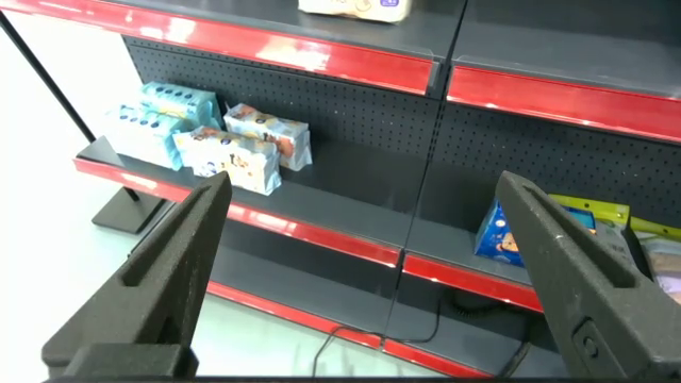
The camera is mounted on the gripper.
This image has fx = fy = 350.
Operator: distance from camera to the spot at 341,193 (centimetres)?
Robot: 79.0
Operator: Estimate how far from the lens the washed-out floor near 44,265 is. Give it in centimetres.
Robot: 124.4
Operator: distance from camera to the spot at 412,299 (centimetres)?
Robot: 100.3
